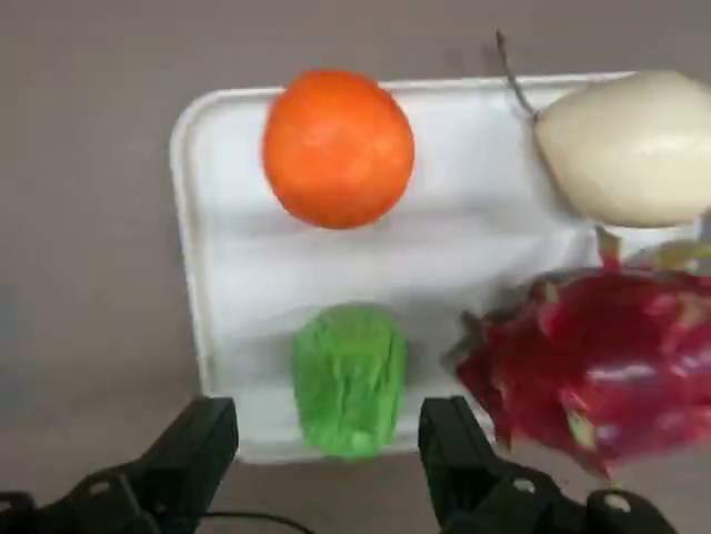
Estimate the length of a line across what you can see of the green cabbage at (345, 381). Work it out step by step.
Physical size ≈ 5.7 cm
Endpoints: (293, 381), (404, 381)
Size in pixels = 404 - 293 = 111 px
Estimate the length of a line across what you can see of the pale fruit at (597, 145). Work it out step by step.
Physical size ≈ 6.7 cm
Endpoints: (583, 213), (612, 81)
Size in pixels = √((612 - 583)² + (213 - 81)²) = 135 px
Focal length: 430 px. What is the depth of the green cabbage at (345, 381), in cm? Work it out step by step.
Depth = focal length · physical size / size in pixels = 430 · 5.7 / 111 = 22.1 cm
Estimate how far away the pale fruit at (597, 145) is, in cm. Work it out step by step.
Depth = focal length · physical size / size in pixels = 430 · 6.7 / 135 = 21.3 cm
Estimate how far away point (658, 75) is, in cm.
21.0
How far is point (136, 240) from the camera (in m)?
0.25
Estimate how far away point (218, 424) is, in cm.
12.1
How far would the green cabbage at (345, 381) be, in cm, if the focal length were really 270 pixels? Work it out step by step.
Depth = focal length · physical size / size in pixels = 270 · 5.7 / 111 = 13.9 cm
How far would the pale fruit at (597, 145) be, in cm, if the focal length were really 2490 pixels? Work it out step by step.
Depth = focal length · physical size / size in pixels = 2490 · 6.7 / 135 = 123.6 cm
